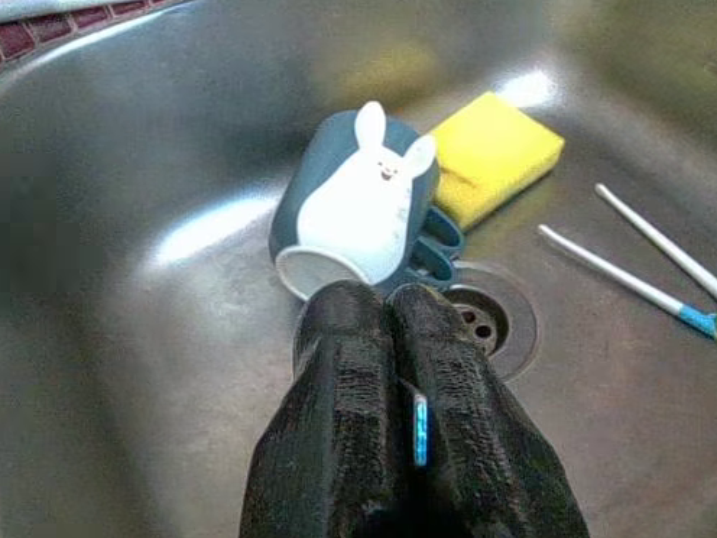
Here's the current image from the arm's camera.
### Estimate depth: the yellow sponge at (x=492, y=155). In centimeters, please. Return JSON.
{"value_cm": 37.1}

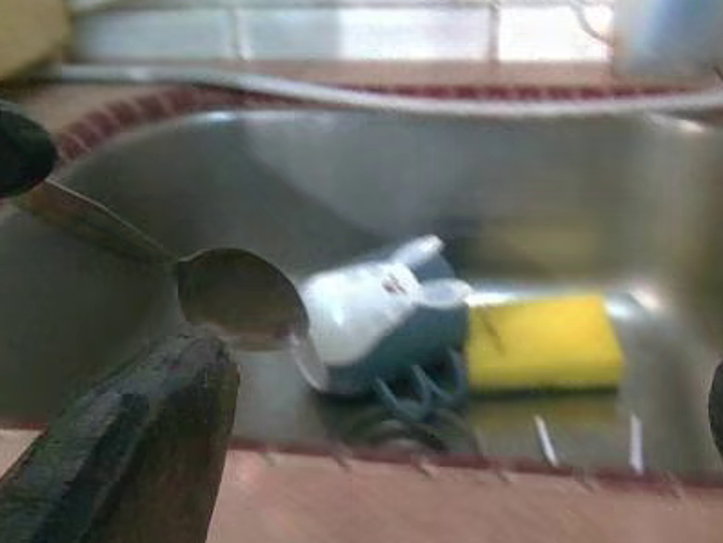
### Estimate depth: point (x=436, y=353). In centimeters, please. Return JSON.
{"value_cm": 43.9}

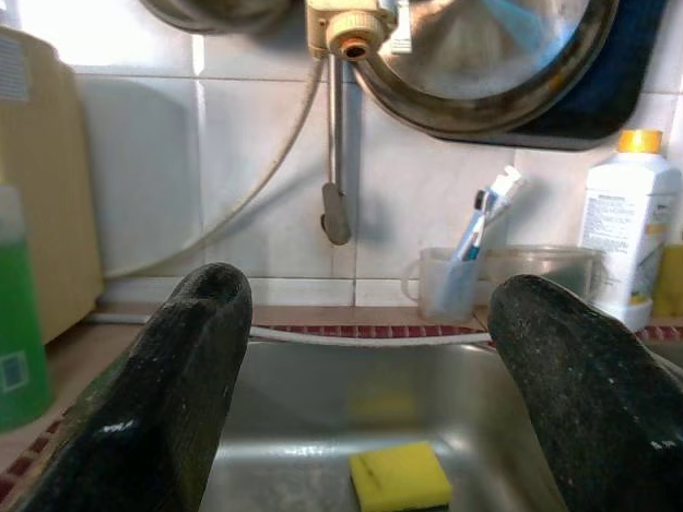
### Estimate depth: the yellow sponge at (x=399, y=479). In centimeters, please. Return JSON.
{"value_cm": 44.7}

